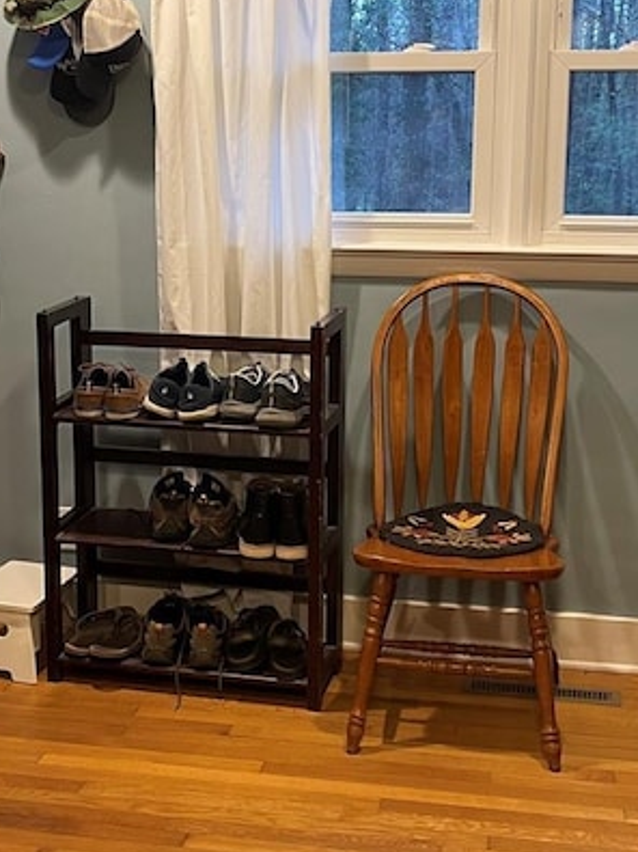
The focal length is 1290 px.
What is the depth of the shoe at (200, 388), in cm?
315.8
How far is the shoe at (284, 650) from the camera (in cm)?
323.2
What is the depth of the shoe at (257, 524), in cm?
316.8
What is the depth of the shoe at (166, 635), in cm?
327.1
